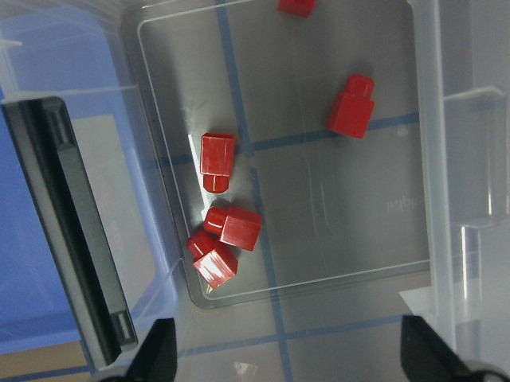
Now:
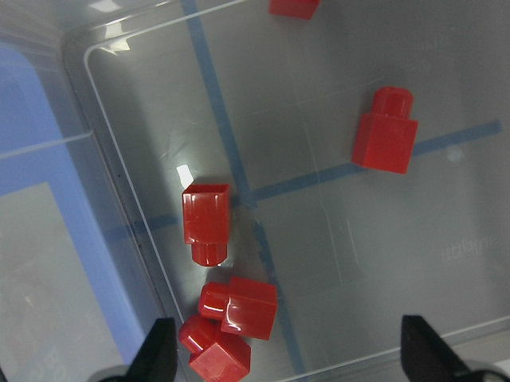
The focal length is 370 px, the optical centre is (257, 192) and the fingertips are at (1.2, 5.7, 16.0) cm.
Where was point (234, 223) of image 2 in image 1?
[236, 166]
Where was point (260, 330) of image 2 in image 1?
[246, 243]
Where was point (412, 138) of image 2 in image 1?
[369, 114]
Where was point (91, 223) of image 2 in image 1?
[133, 153]
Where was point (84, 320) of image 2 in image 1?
[130, 212]
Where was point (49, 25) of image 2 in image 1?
[116, 0]
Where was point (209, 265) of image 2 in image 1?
[214, 192]
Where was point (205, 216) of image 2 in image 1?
[216, 154]
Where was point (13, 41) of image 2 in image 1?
[89, 9]
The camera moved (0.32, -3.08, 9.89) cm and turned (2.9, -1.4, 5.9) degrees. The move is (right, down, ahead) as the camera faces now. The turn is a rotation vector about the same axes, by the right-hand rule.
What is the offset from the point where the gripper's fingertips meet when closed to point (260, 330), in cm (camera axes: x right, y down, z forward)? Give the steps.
In image 1: (246, 243)
Lens distortion: small
With the camera's turn undone = (246, 243) rotated by (-2.9, 1.4, -5.9) degrees = (261, 263)
Shift in y = 263 − 330 = -67 px
Pixels from centre = 263 − 192 = 71 px
Depth = (focal length × move down − pixels from centre × move ahead) / shift = (370 × (-3.08) − 71 × 9.89) / (-67) = (-1139.6 − 702.19) / (-67) = -1841.79 / (-67) = 27.5 cm
Right of the camera = (x − centre x) × depth / focal length = (260 − 257) × 27.5 / 370 = 0.2 cm
Down from the camera = (y − centre y) × depth / focal length = (330 − 192) × 27.5 / 370 = 10.3 cm
Offset = (right, down, depth) − fingertips = (0.2, 10.3, 27.5) − (1.2, 5.7, 16.0) = (-1.0, 4.6, 11.5) cm
Would the fingertips close on that exact spot? no
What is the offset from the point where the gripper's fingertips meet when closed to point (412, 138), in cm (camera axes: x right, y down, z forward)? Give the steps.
In image 1: (369, 114)
Lens distortion: small
With the camera's turn undone = (369, 114) rotated by (-2.9, 1.4, -5.9) degrees = (370, 121)
Shift in x = 370 − 412 = -42 px
Pixels from centre = 370 − 257 = 113 px
Depth = (focal length × move right − pixels from centre × move ahead) / shift = (370 × 0.32 − 113 × 9.89) / (-42) = (118.4 − 1117.57) / (-42) = -999.17 / (-42) = 23.8 cm
Right of the camera = (x − centre x) × depth / focal length = (412 − 257) × 23.8 / 370 = 10.0 cm
Down from the camera = (y − centre y) × depth / focal length = (138 − 192) × 23.8 / 370 = -3.5 cm
Offset = (right, down, depth) − fingertips = (10.0, -3.5, 23.8) − (1.2, 5.7, 16.0) = (8.8, -9.2, 7.8) cm
Would the fingertips close on that exact spot? no
